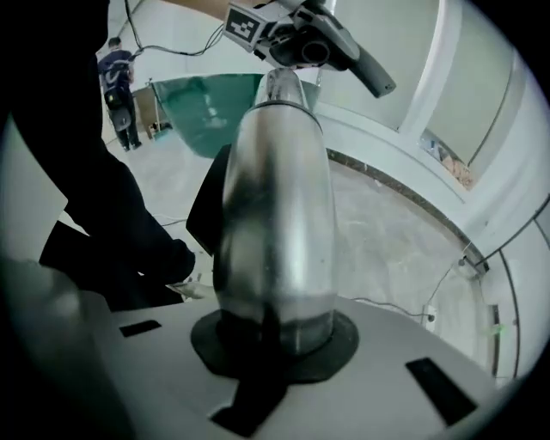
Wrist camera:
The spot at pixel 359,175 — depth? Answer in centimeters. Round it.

100 cm

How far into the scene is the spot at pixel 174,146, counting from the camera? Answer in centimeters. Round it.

103 cm

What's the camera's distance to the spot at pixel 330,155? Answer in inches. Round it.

42 in

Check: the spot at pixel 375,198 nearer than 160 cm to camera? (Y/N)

Y

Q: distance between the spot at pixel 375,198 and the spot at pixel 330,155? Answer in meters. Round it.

0.56 m

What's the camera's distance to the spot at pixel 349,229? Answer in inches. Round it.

24 in

